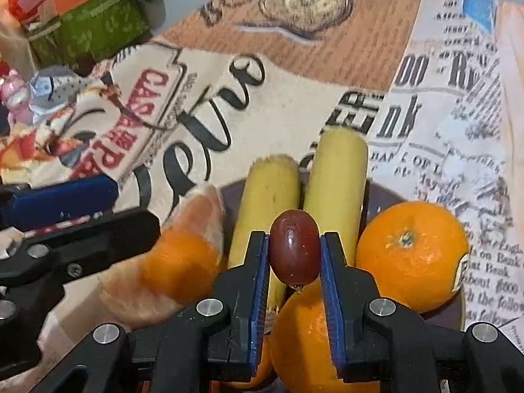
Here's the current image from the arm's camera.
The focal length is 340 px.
If you push the printed newspaper-style cloth seen at (485,109) toward the centre of the photo, on which side of it are you, right or left?

Right.

To spot the printed newspaper-style cloth seen at (485,109) near the end of an edge-to-edge sweep of the photo, should the sweep begin at the left or right edge?

Left.

